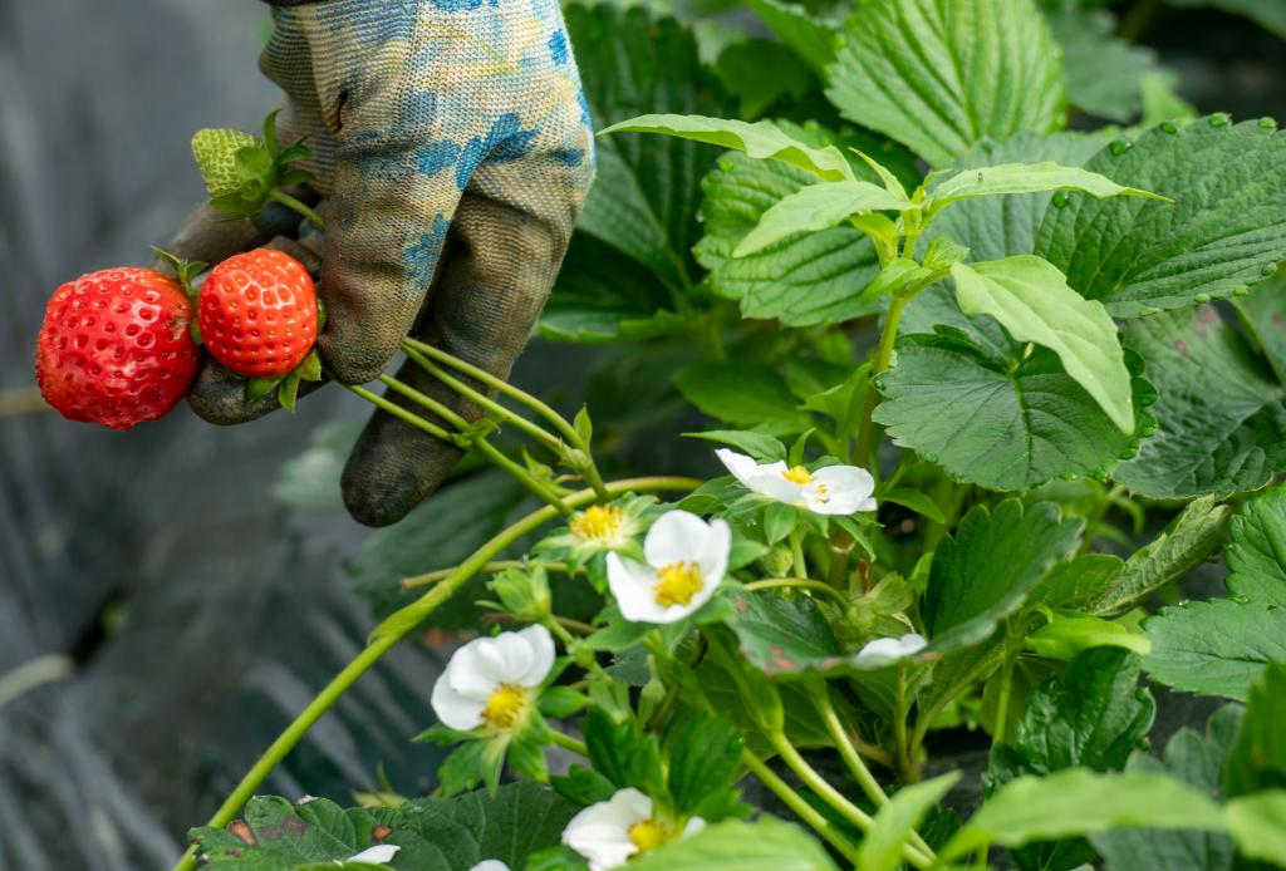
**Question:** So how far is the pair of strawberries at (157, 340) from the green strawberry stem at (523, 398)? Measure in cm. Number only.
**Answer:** 7.7

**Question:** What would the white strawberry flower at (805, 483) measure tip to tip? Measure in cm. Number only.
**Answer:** 3.2

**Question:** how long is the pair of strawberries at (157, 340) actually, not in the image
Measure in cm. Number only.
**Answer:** 6.0

